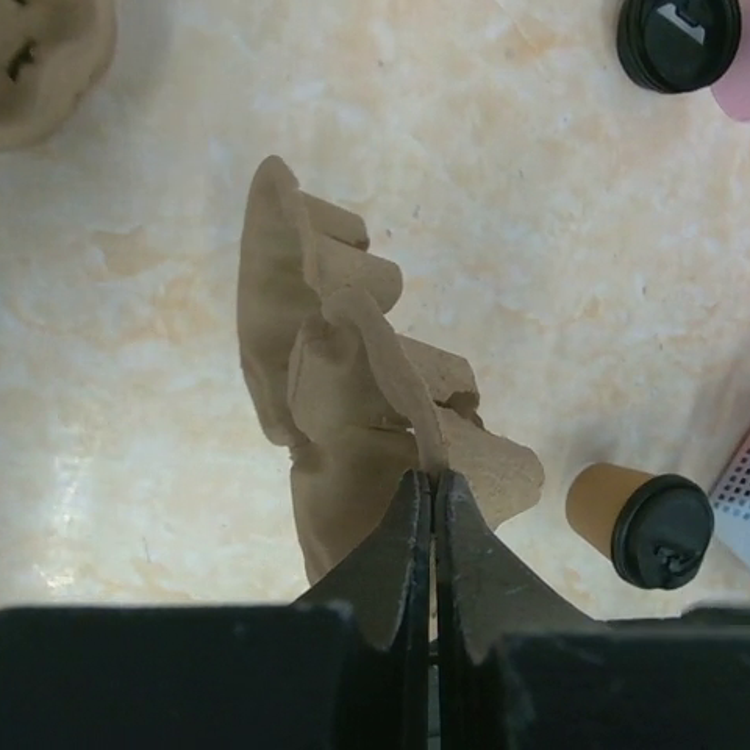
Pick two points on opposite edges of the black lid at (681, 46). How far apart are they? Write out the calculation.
True size ≈ 9.5 cm
Edge pixels: (617, 46), (736, 46)
Apparent size = 736 - 617 = 119 px
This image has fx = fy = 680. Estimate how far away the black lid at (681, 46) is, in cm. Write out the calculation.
Depth = focal length * true size / apparent size = 680 * 9.5 / 119 = 54.3 cm
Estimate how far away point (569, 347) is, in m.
0.558
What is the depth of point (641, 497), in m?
0.491
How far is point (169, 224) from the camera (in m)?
0.404
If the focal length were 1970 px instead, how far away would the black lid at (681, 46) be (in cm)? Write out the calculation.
Depth = focal length * true size / apparent size = 1970 * 9.5 / 119 = 157.3 cm
